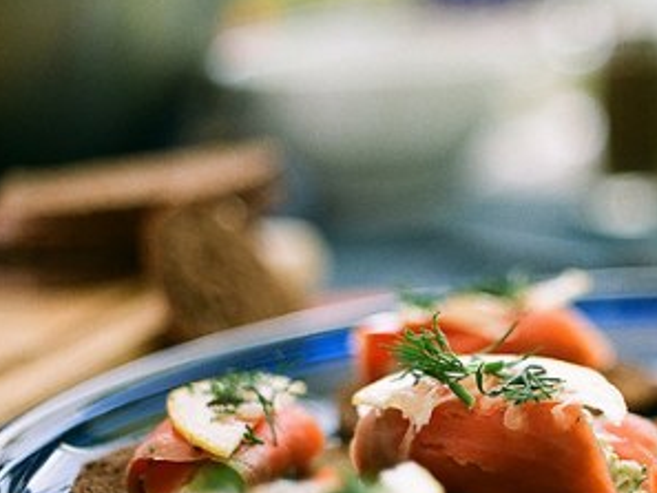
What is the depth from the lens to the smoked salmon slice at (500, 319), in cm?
51.1
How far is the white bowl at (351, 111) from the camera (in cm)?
94.7
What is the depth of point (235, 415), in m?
0.450
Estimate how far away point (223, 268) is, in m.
0.642
